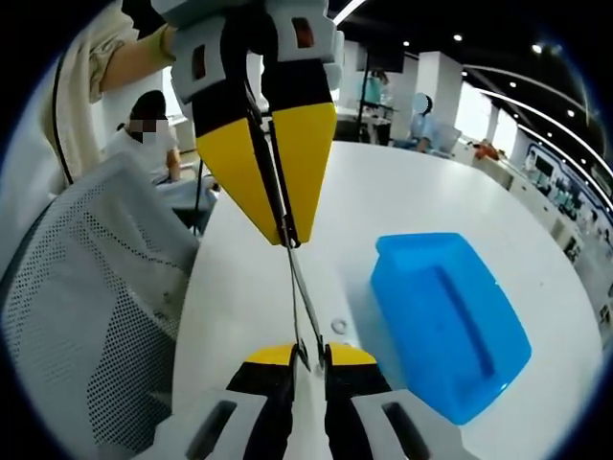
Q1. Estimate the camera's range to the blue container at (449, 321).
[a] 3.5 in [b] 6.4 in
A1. b

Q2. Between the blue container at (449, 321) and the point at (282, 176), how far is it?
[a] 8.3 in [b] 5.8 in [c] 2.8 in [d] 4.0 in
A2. a

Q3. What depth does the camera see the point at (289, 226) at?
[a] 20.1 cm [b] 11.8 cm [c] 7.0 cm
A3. c

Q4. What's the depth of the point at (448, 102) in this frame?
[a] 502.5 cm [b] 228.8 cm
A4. b

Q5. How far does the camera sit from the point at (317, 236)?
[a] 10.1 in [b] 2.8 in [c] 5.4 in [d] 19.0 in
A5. a

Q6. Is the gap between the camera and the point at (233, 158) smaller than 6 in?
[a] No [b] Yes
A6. b

